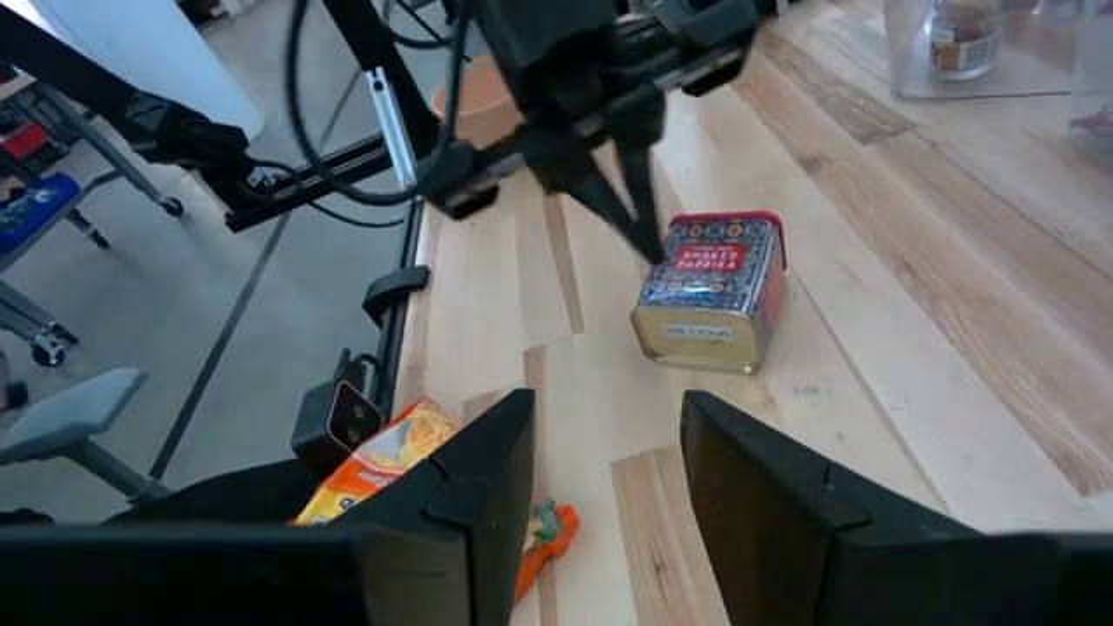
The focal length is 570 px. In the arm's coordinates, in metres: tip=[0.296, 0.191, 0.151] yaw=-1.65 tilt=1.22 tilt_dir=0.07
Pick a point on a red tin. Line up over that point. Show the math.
Red tin: pixel (712, 287)
Spot straight below the gripper: below the image
Error right in the image ≈ 0.027 m
Error up in the image ≈ 0.162 m
Image right, in the arm's axes = (cos(yaw), sin(yaw)) = (cos(-1.65), sin(-1.65)) = (-0.079, -0.997)
Image up, in the arm's axes = (-sin(yaw), cos(yaw)) = (0.997, -0.079)
Move = error right * image right + error up * image up = 0.027 * (-0.079, -0.997) + 0.162 * (0.997, -0.079) = (0.159, -0.040) m
Target = tip + move = (0.296, 0.191) + (0.159, -0.040) = (0.455, 0.151) m
Distance to move = sqrt(0.159^2 + (-0.040)^2) = 0.164 m
Lined up to begin with (within 0.02 m)? 0.164 >= 0.02, so no
